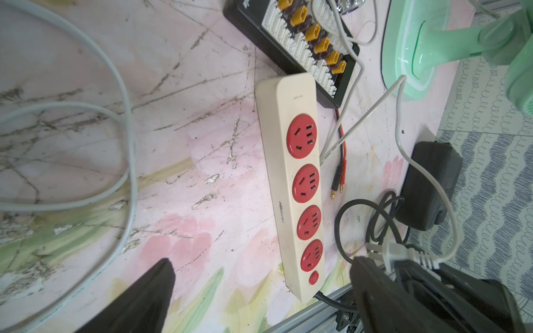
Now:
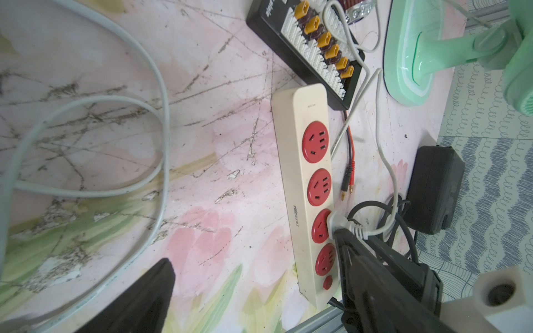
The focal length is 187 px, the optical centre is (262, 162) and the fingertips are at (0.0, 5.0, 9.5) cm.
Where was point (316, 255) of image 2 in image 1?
[301, 252]
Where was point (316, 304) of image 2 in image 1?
[302, 299]
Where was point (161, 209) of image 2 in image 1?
[130, 217]
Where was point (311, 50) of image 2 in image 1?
[297, 44]
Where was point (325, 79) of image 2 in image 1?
[314, 76]
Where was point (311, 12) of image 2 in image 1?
[297, 1]
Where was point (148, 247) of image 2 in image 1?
[118, 256]
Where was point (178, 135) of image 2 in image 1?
[147, 140]
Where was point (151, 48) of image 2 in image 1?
[108, 45]
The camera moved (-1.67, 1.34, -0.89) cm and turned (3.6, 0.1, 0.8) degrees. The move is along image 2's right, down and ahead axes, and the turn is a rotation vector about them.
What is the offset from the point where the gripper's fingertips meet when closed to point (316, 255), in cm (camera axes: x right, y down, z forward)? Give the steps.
In image 1: (301, 252)
Lens distortion: small
Without the rotation = (301, 252) rotated by (-3.6, -0.1, -0.8) degrees = (303, 266)
Parallax in x = 303 − 316 = -13 px
Pixels from centre = 303 − 262 = 41 px
Depth = (focal length × move right − pixels from centre × move ahead) ÷ parallax = (187 × (-1.67) − 41 × (-0.89)) ÷ (-13) = (-312.29 − (-36.49)) ÷ (-13) = -275.8 ÷ (-13) = 21.2 cm
Right of the camera ≈ 6.0 cm
Down from the camera ≈ 10.0 cm
From the fingertips = (right, down, depth) − fingertips = (6.0, 10.0, 21.2) − (0.0, 5.0, 9.5) = (6.0, 5.0, 11.7) cm
Is that point where the fingertips would close? no
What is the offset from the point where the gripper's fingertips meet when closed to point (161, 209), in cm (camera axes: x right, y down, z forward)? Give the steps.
In image 1: (130, 217)
Lens distortion: small
Without the rotation = (130, 217) rotated by (-3.6, -0.1, -0.8) degrees = (128, 232)
Parallax in x = 128 − 161 = -33 px
Pixels from centre = 128 − 262 = -134 px
Depth = (focal length × move right − pixels from centre × move ahead) ÷ parallax = (187 × (-1.67) − (-134) × (-0.89)) ÷ (-33) = (-312.29 − 119.26) ÷ (-33) = -431.55 ÷ (-33) = 13.1 cm
Right of the camera ≈ -7.1 cm
Down from the camera ≈ 3.1 cm
From the fingertips = (right, down, depth) − fingertips = (-7.1, 3.1, 13.1) − (0.0, 5.0, 9.5) = (-7.1, -1.9, 3.6) cm
Is that point where the fingertips would close? no
